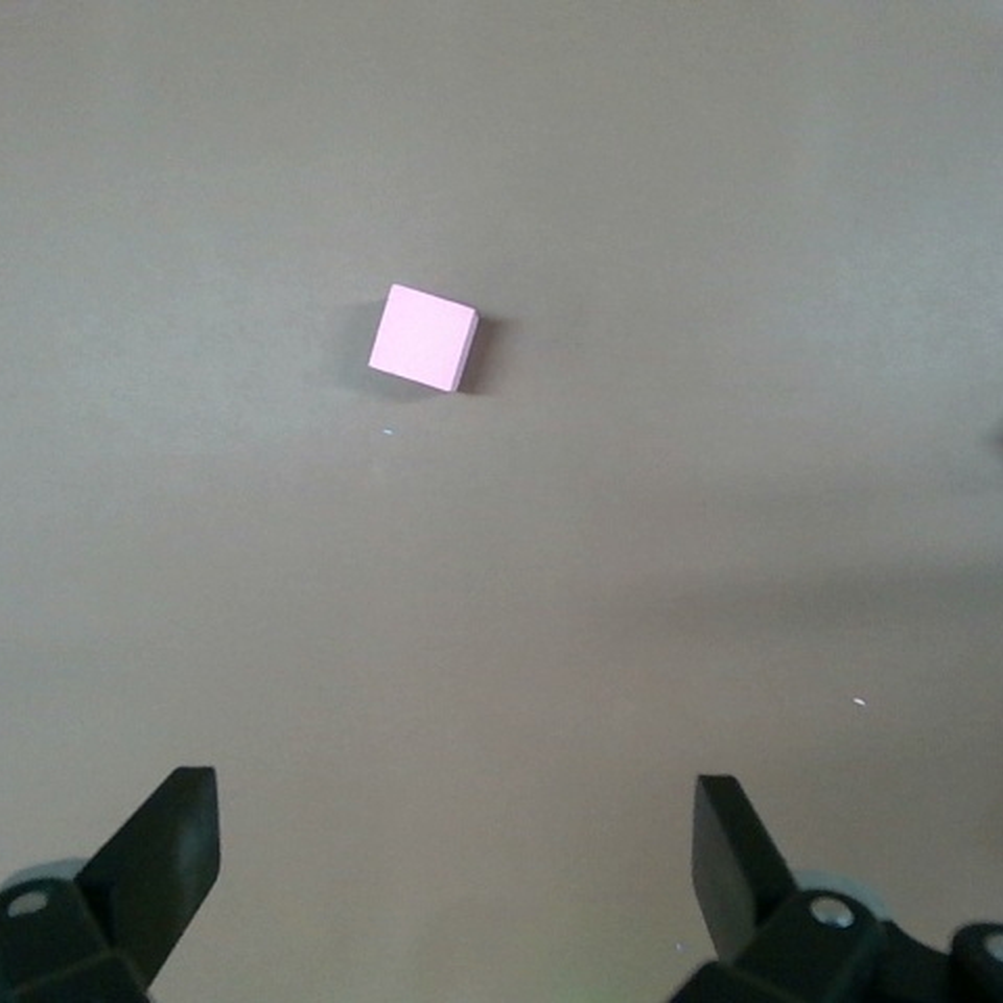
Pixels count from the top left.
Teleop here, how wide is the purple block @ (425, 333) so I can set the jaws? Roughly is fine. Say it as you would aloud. six centimetres
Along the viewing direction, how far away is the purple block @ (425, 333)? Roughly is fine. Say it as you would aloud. fifty-six centimetres
